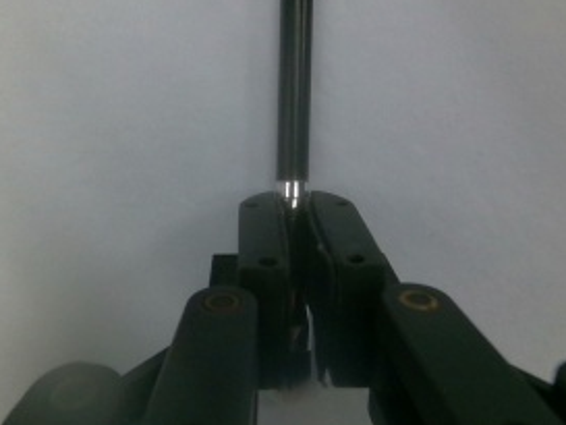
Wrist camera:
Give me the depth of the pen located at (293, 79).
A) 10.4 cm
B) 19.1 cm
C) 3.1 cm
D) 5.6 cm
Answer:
A
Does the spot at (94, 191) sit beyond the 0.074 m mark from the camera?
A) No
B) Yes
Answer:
B
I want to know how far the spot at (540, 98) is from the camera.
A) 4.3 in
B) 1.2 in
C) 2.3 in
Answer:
A
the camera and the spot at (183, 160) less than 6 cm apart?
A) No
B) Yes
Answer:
A
